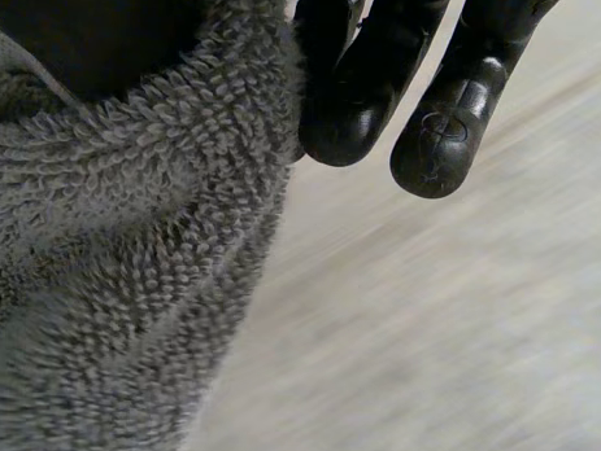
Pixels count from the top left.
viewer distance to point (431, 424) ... 0.502 meters
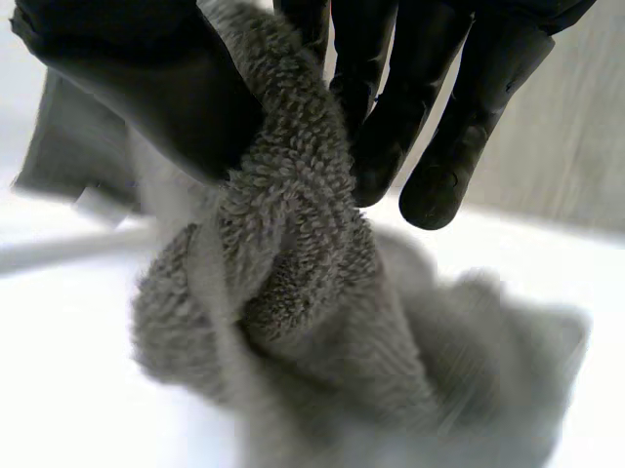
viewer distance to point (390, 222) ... 0.620 meters
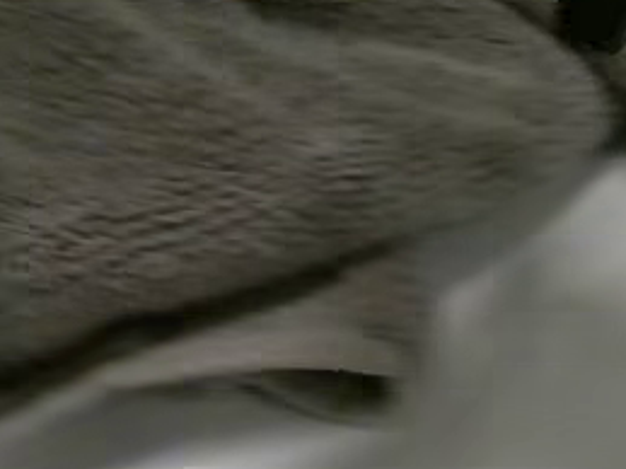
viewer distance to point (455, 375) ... 0.279 meters
